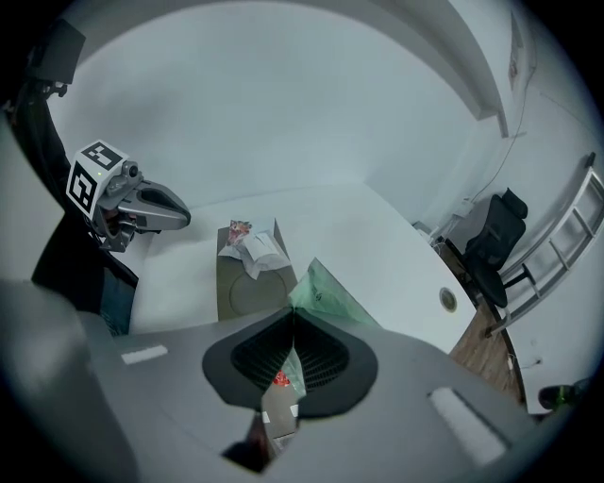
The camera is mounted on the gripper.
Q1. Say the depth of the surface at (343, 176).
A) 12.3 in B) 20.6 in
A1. B) 20.6 in

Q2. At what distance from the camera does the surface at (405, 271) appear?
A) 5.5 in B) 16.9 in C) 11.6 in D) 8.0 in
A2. C) 11.6 in

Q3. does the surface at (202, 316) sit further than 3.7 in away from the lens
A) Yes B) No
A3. A) Yes

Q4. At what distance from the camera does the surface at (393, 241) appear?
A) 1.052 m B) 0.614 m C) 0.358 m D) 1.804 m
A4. C) 0.358 m

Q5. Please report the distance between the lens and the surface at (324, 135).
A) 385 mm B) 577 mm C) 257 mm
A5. A) 385 mm

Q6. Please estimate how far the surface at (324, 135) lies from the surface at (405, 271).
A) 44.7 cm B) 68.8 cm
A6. A) 44.7 cm

